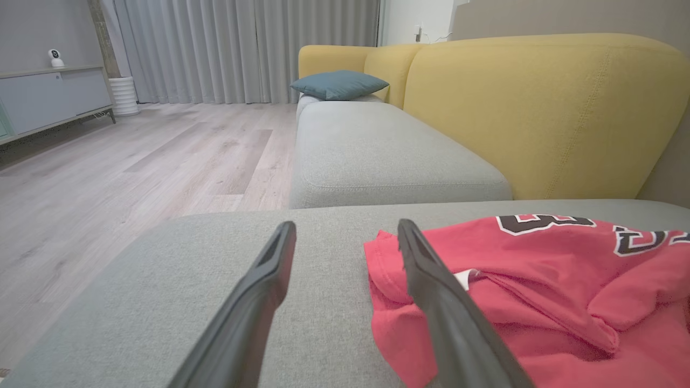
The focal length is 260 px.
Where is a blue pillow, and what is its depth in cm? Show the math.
Location: (341, 85)
Edge pixels: (293, 88), (386, 82)
Size in pixels = √((386 − 293)² + (88 − 82)²) = 93 px
Real size ≈ 61.2 cm
Distance from the camera = focal length × real size ÷ size in pixels = 260 × 61.2 ÷ 93 = 171.1 cm
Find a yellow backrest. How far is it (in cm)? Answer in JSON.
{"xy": [561, 104], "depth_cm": 57.3}
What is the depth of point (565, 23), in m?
0.857
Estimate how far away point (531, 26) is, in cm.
99.4
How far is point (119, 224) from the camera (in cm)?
100.2
